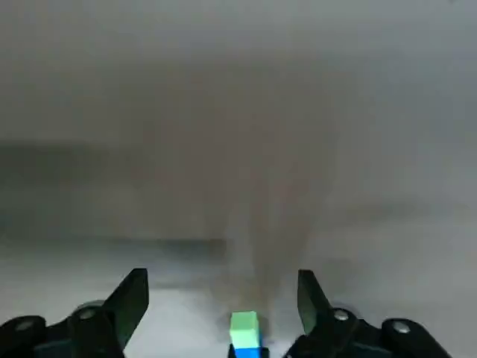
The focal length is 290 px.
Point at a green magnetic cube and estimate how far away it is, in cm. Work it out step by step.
Position in the image: (244, 322)
Edge pixels: (229, 330), (258, 329)
Size in the image = √((258 − 229)² + (330 − 329)²) = 29 px
True size ≈ 1.9 cm
Depth = focal length × true size ÷ size in the image = 290 × 1.9 ÷ 29 = 19.0 cm
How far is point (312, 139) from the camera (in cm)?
14.1
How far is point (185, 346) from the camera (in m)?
0.218
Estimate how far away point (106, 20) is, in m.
0.132
